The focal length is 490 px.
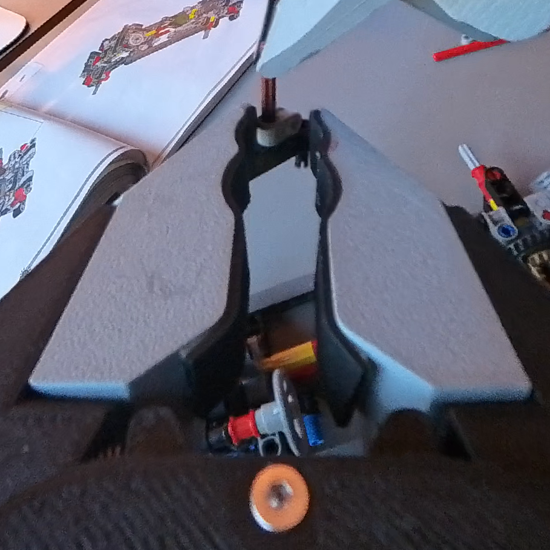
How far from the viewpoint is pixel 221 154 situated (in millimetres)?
106

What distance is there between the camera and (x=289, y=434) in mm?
146

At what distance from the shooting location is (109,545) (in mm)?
55

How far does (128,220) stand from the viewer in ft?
0.300

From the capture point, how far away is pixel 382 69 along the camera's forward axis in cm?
26.6

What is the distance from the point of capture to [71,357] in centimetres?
7.3
